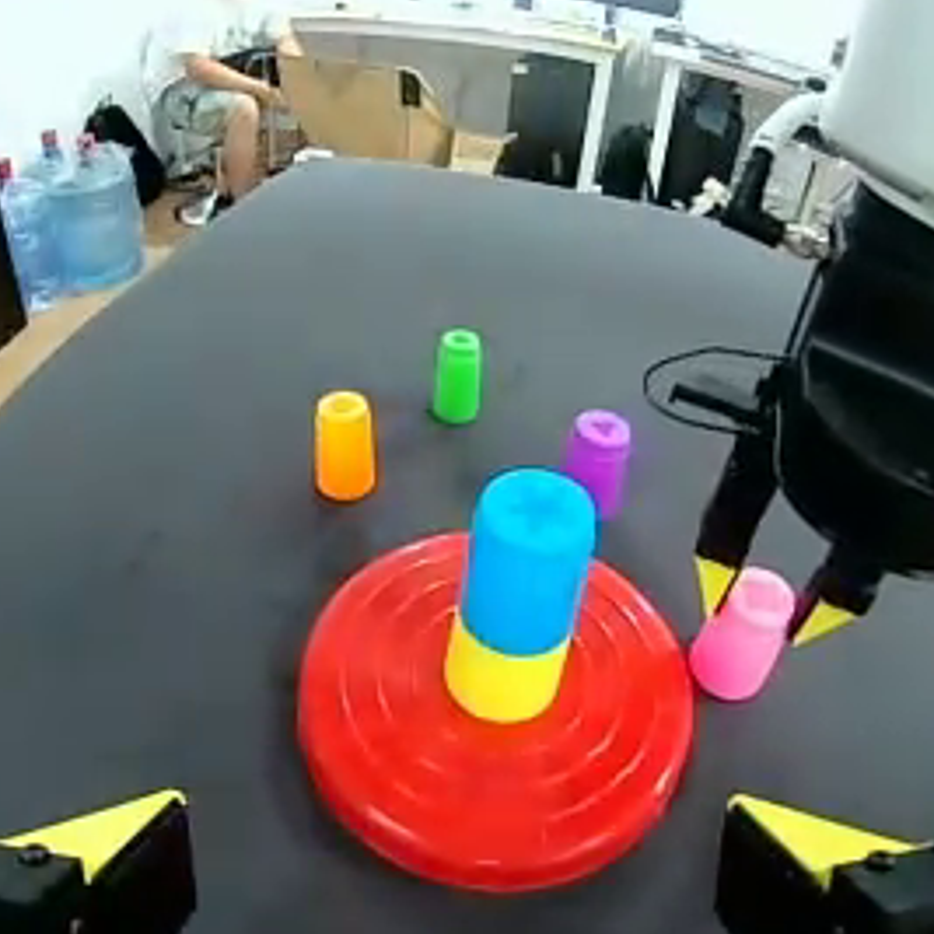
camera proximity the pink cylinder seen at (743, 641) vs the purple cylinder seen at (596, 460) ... the pink cylinder
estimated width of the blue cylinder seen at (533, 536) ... 4 cm
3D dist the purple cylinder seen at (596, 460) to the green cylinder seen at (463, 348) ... 11 cm
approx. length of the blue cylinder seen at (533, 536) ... 7 cm
